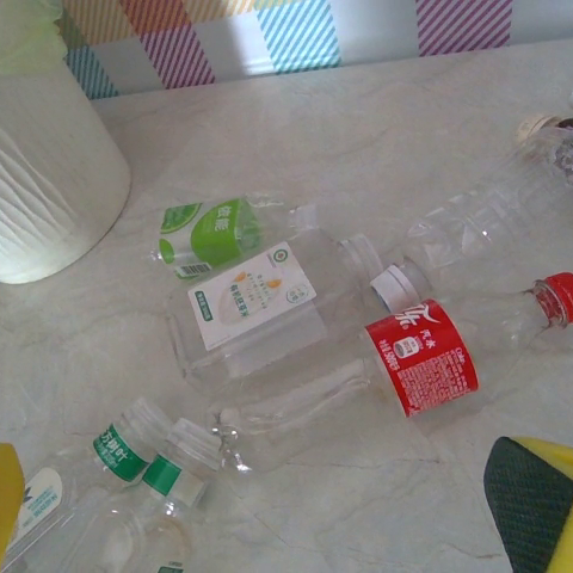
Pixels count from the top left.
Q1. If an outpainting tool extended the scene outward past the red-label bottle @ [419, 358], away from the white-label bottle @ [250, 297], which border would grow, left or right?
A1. right

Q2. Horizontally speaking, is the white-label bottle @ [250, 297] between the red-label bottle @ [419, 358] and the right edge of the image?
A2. no

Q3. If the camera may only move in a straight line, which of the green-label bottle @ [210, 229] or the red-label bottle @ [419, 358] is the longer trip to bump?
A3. the green-label bottle

